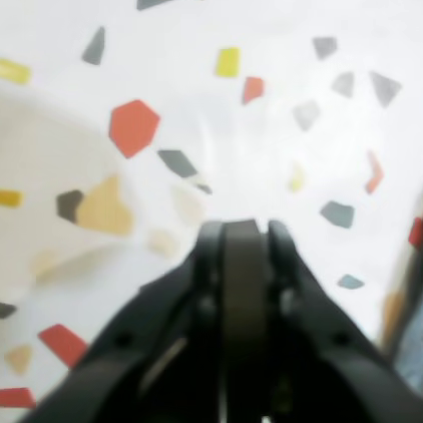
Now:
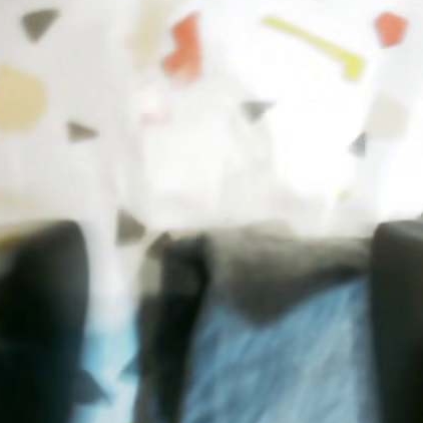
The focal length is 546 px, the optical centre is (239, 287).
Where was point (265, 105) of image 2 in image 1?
out of view
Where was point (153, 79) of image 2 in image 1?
out of view
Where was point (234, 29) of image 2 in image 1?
out of view
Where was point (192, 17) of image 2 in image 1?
out of view
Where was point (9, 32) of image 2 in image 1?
out of view
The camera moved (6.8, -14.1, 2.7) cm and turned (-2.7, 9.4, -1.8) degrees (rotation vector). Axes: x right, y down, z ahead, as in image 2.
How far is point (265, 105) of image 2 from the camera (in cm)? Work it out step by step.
Same point in image 1: out of view, so can't triangulate
Depth by eye ≈ 12.3 cm
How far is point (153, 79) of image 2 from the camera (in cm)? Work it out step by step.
Same point in image 1: out of view, so can't triangulate
Depth by eye ≈ 11.3 cm
